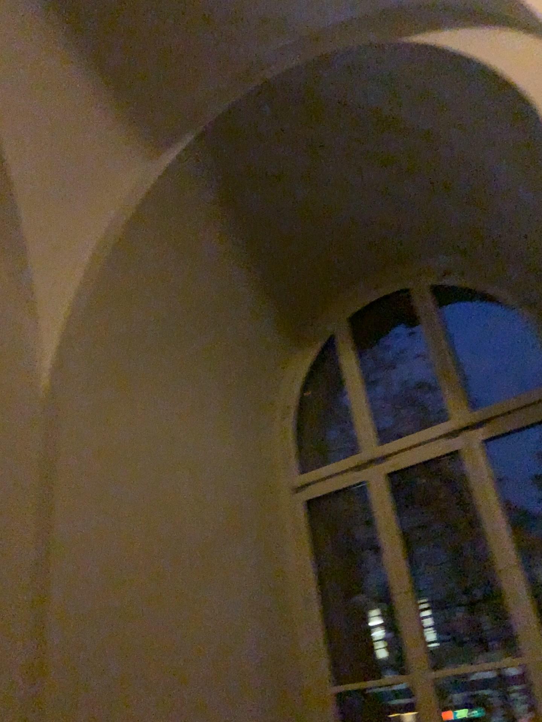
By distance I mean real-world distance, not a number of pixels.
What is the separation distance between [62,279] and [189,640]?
1.88 meters

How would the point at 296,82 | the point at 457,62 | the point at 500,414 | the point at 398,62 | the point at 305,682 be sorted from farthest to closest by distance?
the point at 305,682 → the point at 500,414 → the point at 296,82 → the point at 398,62 → the point at 457,62

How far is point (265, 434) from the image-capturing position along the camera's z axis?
12.4 feet

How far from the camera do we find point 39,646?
235cm

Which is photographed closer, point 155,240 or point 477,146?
point 477,146

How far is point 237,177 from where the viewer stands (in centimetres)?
310

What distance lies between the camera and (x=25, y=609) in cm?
240

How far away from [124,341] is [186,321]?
15.6 inches

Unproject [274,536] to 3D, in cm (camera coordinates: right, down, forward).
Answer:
(2, 104, 342)

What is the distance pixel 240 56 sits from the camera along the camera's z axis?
2.74m

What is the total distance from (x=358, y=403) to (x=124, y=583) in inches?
60.3

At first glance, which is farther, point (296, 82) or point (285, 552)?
point (285, 552)

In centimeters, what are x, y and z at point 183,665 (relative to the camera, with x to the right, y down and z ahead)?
(-39, 141, 271)

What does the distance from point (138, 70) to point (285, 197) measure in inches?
37.2

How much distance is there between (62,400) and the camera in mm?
2895

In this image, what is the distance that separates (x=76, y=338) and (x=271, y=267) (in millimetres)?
1194

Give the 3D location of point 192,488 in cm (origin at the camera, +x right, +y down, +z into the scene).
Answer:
(-42, 72, 322)

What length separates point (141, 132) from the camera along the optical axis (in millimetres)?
3000

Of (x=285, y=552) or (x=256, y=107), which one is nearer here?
(x=256, y=107)

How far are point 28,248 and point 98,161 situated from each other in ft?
1.84

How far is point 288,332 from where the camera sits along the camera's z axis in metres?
3.85

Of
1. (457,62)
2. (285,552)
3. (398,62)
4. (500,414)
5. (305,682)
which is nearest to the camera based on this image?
(457,62)

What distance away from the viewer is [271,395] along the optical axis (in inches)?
152
